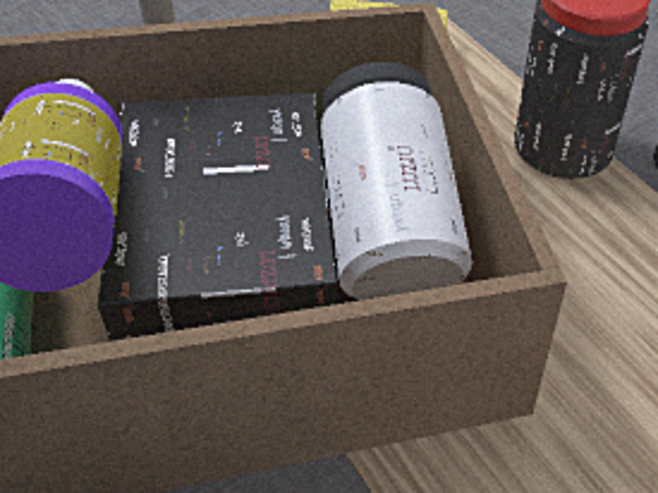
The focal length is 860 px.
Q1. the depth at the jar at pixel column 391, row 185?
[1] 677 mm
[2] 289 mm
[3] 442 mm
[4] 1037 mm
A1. 3

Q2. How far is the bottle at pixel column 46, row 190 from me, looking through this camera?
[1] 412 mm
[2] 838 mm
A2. 1

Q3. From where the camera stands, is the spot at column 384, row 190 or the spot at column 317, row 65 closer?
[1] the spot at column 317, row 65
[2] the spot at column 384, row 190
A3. 2

